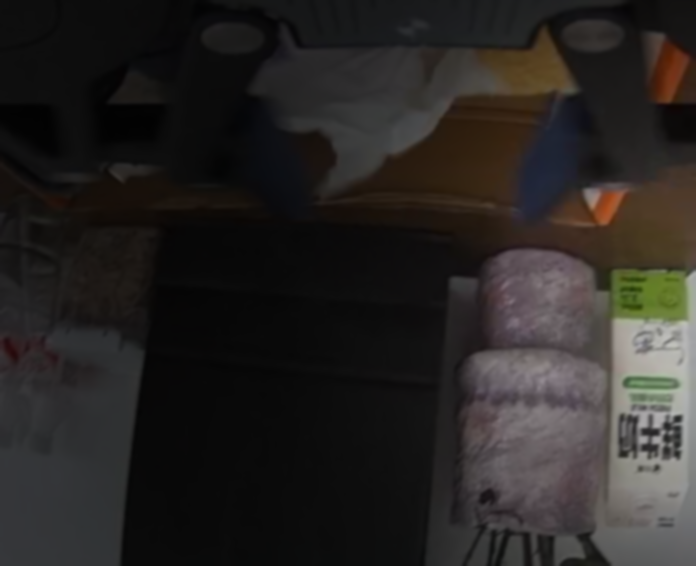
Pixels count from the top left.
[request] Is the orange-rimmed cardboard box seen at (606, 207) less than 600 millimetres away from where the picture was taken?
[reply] Yes
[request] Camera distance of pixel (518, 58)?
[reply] 180 millimetres
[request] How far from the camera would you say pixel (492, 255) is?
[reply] 548 millimetres
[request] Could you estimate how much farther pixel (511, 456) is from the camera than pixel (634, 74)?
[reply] 385 millimetres
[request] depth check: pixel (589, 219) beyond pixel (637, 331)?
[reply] No
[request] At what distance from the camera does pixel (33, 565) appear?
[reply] 565 millimetres
